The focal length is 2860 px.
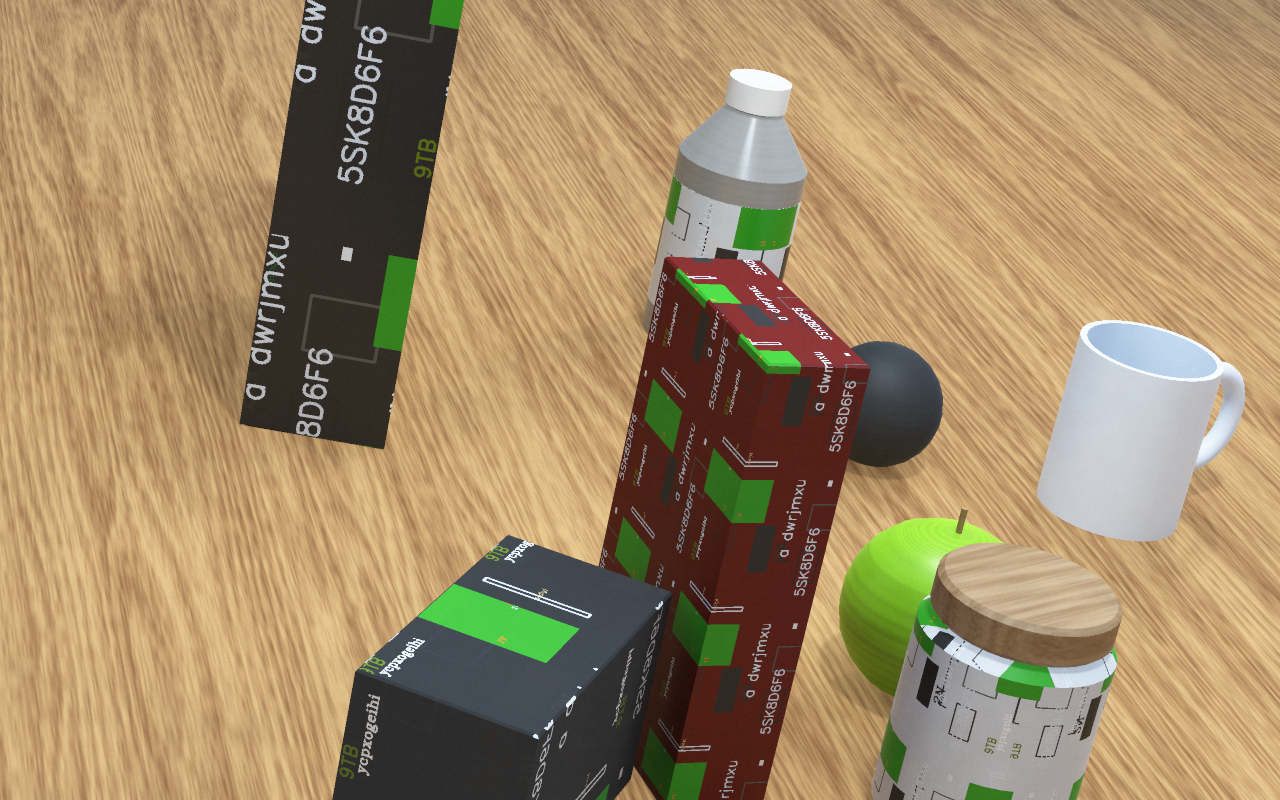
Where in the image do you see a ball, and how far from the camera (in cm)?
(895,405), 126.3 cm

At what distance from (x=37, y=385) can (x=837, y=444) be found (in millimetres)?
409

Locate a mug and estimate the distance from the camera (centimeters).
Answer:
(1135, 429), 125.6 centimeters

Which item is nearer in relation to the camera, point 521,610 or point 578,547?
point 521,610

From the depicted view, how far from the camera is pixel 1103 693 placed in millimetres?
977

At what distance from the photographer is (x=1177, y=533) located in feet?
4.250

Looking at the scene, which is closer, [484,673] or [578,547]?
[484,673]

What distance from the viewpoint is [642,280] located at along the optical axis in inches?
57.36

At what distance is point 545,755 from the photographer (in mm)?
879

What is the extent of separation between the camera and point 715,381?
955 millimetres

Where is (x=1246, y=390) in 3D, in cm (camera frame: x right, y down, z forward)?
(31.4, -0.5, 148.4)

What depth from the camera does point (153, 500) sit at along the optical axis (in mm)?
1126

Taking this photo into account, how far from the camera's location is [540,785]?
885 mm

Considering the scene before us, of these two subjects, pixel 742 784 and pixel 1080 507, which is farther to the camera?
pixel 1080 507

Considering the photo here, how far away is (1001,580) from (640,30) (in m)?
0.959

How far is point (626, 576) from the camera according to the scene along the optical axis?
975 millimetres

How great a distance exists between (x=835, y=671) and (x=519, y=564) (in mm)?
188

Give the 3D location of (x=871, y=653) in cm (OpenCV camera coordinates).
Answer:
(8.7, 9.5, 107.0)

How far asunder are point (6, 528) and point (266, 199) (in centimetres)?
40.8
